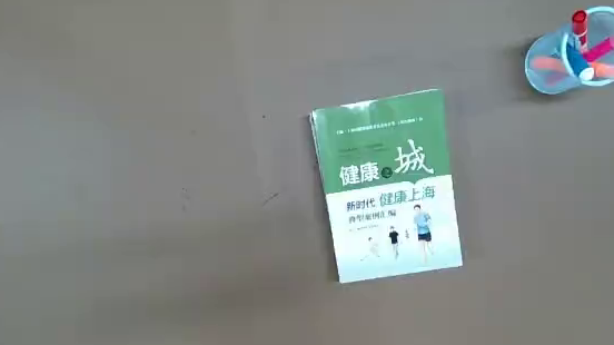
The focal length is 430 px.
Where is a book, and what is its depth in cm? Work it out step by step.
Location: (383, 149)
Edges: (375, 100), (401, 274)
Apparent span = sqrt((401 - 375)^2 + (274 - 100)^2) = 176 px
True span ≈ 23.9 cm
Depth = focal length * true span / apparent span = 430 * 23.9 / 176 = 58.4 cm
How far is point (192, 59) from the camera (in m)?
0.595
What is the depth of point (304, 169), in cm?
61.9
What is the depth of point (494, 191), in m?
0.627
